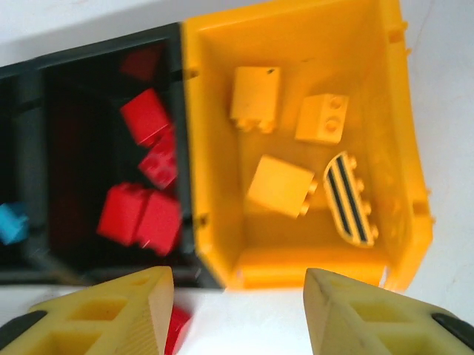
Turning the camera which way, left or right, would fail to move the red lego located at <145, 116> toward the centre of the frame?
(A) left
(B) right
(B) right
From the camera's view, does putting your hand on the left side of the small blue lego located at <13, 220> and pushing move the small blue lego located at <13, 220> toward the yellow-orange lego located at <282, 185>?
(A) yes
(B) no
(A) yes
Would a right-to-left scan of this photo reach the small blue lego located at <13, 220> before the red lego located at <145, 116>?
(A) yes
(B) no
(B) no
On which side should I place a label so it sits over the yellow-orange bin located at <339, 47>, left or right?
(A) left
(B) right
(B) right
